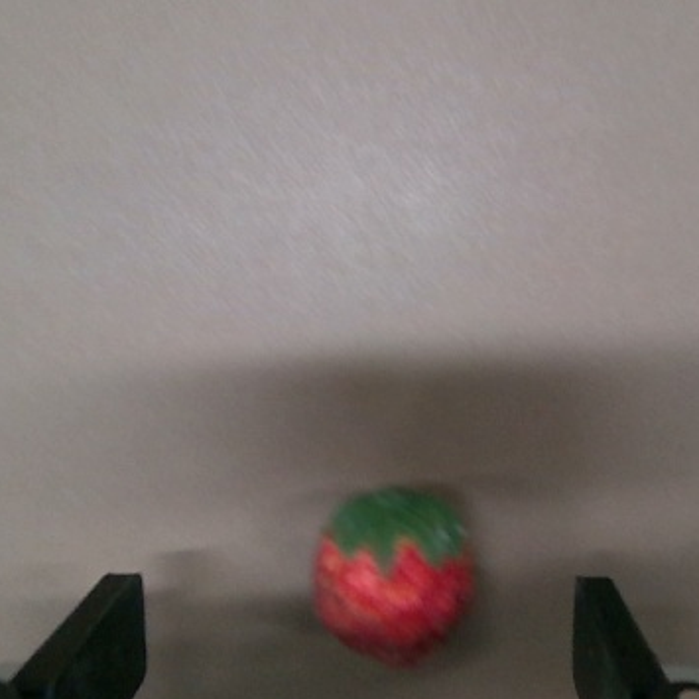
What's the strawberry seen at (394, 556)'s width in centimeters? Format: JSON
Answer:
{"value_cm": 3.1}
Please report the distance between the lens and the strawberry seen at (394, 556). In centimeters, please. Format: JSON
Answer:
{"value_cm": 14.8}
